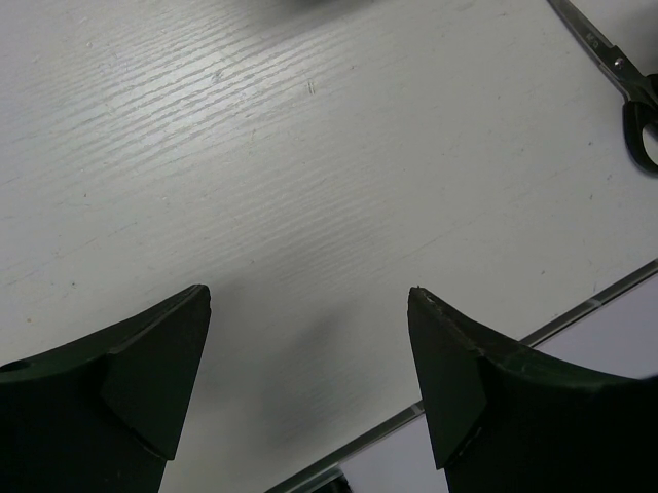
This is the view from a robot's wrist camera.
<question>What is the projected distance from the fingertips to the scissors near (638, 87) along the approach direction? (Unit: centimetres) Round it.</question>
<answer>Approx. 17 cm.</answer>
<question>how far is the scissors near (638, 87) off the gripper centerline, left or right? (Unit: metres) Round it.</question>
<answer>Best guess: 0.21 m right.</answer>
